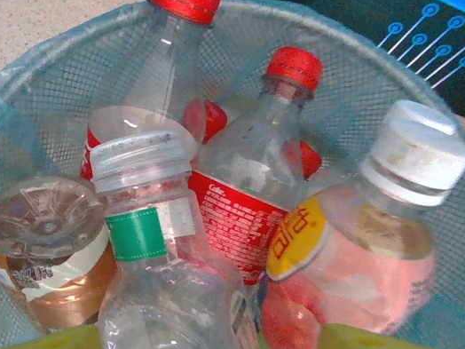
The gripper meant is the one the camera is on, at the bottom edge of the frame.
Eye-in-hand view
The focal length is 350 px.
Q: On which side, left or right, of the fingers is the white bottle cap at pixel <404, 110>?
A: right
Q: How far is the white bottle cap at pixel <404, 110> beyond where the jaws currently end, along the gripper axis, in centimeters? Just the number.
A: 6.1
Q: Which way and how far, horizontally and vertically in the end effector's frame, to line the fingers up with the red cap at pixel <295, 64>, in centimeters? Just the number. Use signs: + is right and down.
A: [4.7, -6.1]
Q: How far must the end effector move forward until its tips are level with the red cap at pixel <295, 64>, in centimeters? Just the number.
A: 13.0
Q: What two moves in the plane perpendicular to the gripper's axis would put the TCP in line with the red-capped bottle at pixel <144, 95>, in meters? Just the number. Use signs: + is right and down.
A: [-0.031, -0.049]
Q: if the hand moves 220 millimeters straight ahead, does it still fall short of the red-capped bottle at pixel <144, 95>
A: no
